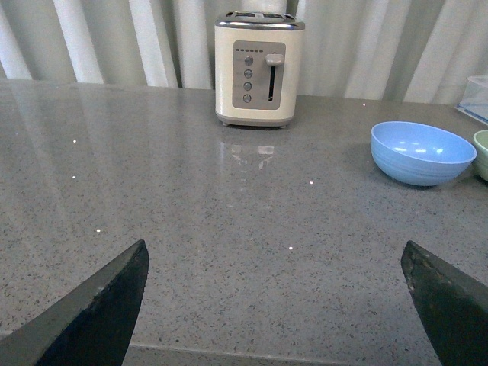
Operator: Measured only along the gripper's pointing direction, how far away from the fingertips is the blue bowl @ column 415, row 165?
Robot: 25.7cm
Operator: Left/right offset of the blue bowl @ column 415, row 165 with respect to the end effector?
Robot: Right by 20.3cm
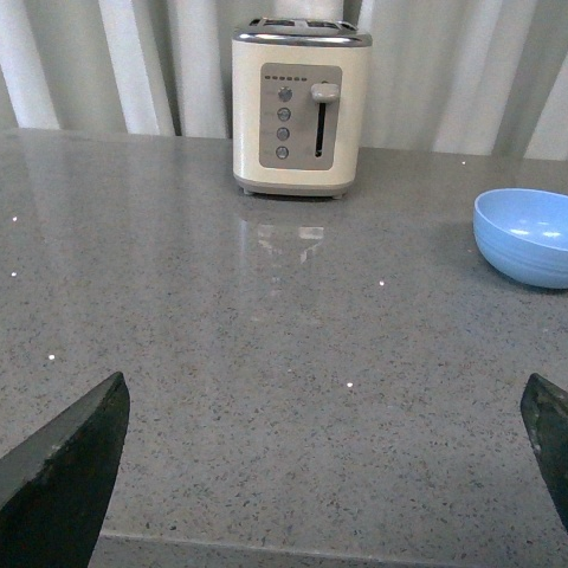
Operator: Measured only along the gripper's pointing direction, how far away from the fingertips is the blue bowl @ column 565, row 236?
Robot: 34.1cm
Operator: Left/right offset of the blue bowl @ column 565, row 236 with respect to the end effector?
Robot: Right by 27.1cm
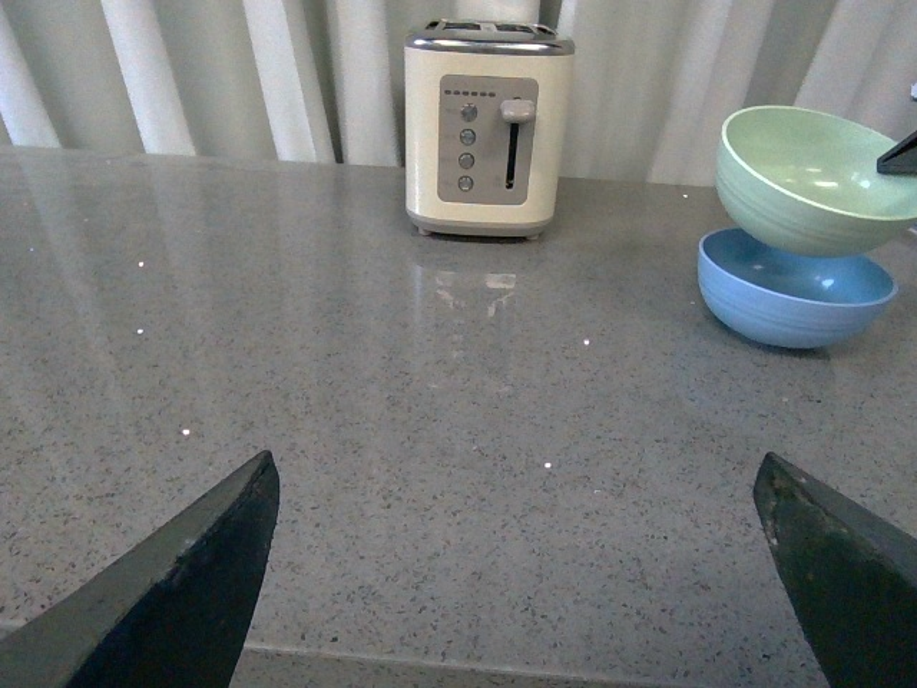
Operator: Measured only along the gripper's pointing direction, how far away from the fingertips is the blue bowl @ column 778, row 297?
Robot: 25.6cm
Operator: Left/right offset of the blue bowl @ column 778, row 297 with respect to the end effector?
Robot: Right by 19.8cm
